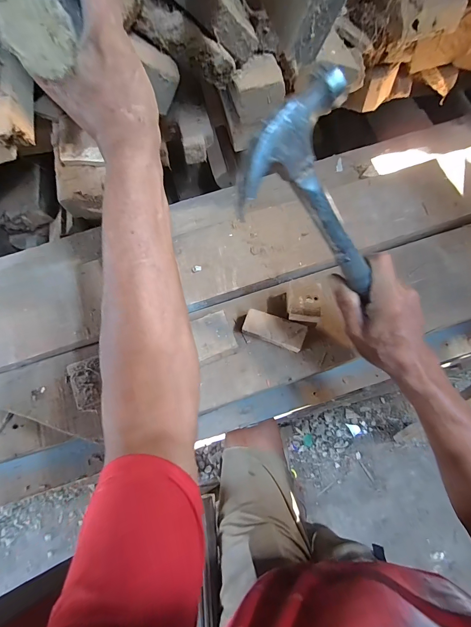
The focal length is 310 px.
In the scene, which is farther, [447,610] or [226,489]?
[226,489]

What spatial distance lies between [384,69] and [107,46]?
0.480 meters

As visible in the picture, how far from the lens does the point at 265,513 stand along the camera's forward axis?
47.4cm

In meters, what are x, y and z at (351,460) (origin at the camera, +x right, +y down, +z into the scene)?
(0.618, 0.778, 1.554)

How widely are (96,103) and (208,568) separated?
0.606 metres

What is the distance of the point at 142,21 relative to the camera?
372 millimetres

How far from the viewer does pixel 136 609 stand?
17.0 centimetres

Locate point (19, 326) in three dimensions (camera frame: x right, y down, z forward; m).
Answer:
(-0.308, 0.020, 0.467)

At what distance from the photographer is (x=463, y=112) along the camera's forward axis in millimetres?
702

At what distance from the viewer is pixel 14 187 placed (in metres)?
0.795

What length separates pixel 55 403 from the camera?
464mm

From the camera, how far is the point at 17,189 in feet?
2.575

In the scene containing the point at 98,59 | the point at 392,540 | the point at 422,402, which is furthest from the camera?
the point at 392,540

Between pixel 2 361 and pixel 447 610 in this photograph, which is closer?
pixel 447 610

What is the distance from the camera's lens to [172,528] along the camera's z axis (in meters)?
0.209

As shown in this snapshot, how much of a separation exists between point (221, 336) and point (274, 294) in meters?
0.116

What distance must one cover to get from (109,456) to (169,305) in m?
0.134

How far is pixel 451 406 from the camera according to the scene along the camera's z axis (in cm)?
30.5

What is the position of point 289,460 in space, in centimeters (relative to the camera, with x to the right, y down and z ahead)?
(29.1, 77.7, 158.3)

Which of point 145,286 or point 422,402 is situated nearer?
point 145,286

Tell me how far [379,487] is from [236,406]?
1.436 meters

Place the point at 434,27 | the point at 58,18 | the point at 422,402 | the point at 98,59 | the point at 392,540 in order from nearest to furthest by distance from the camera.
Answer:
the point at 58,18 < the point at 98,59 < the point at 422,402 < the point at 434,27 < the point at 392,540

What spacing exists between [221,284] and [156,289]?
0.683 feet
